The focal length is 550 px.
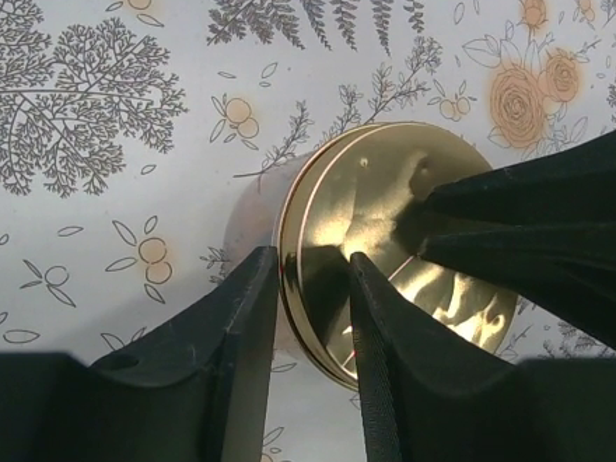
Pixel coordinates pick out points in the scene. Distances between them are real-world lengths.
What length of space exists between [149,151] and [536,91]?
0.206m

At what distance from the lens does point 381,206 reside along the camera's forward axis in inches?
6.16

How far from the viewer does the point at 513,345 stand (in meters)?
0.273

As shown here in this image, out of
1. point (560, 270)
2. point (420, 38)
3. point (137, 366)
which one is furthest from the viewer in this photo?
point (420, 38)

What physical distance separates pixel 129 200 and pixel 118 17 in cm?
6.4

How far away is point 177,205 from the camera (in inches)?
7.74

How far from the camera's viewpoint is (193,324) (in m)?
0.094

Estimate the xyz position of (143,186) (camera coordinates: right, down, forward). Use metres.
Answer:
(-0.057, -0.015, 0.191)

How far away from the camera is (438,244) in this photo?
152 mm

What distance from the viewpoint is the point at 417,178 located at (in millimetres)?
163

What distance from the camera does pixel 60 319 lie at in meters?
0.179

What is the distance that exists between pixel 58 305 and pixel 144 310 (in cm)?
2.8

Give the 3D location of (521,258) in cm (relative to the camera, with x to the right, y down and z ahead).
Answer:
(5.3, 0.7, 13.6)

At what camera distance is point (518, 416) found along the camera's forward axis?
0.118 ft

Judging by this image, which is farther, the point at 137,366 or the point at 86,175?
the point at 86,175

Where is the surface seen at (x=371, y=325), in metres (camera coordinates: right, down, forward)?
(0.011, 0.016, 0.097)

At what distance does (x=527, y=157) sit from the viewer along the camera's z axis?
0.920ft

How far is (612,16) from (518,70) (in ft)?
0.310

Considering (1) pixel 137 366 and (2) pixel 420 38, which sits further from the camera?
(2) pixel 420 38

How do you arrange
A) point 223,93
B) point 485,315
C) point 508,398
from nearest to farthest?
point 508,398
point 485,315
point 223,93

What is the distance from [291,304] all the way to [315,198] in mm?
29

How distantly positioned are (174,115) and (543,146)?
0.196 meters

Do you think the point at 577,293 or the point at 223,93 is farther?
the point at 223,93
